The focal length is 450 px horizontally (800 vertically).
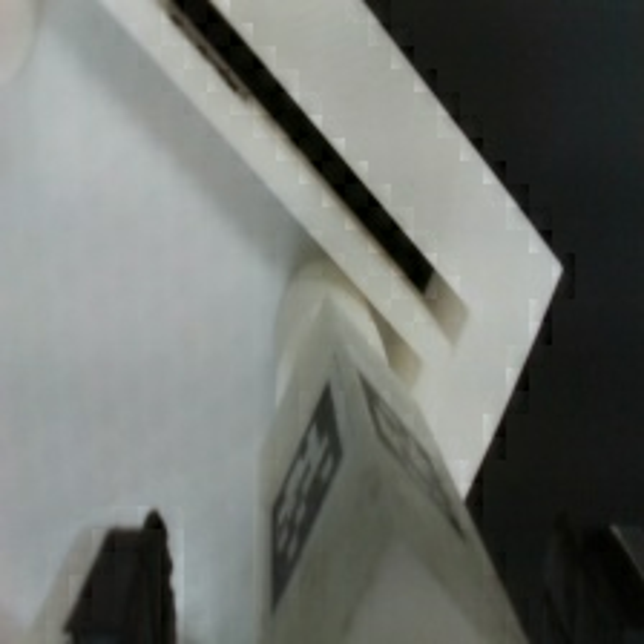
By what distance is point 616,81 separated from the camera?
151mm

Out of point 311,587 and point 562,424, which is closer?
point 311,587

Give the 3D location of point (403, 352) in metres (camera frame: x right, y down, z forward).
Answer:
(0.023, 0.006, 0.133)

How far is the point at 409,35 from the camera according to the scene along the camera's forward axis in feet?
0.460

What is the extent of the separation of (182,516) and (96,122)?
77mm

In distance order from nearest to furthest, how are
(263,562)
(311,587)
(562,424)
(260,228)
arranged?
(311,587)
(263,562)
(260,228)
(562,424)

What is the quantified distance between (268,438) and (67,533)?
3.41 inches

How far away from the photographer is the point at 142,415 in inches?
5.86

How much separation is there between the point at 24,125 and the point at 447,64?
0.125m

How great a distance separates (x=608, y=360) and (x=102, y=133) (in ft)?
0.583

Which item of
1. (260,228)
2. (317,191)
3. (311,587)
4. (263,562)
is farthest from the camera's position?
(260,228)

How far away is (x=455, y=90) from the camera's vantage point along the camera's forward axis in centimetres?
14.5

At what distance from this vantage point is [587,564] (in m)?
0.074

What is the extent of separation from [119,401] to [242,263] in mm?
48

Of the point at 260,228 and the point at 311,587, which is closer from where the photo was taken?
the point at 311,587

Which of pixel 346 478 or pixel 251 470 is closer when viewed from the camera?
pixel 346 478

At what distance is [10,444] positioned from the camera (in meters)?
0.145

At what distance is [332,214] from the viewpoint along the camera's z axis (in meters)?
0.118

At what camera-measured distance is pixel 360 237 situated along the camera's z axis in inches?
4.72

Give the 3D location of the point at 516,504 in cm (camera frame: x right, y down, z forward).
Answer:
(7.3, 4.1, 17.5)

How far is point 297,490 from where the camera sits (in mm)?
84

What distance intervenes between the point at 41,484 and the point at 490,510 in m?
0.158

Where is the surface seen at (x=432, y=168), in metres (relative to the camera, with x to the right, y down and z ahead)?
(0.028, -0.022, 0.119)
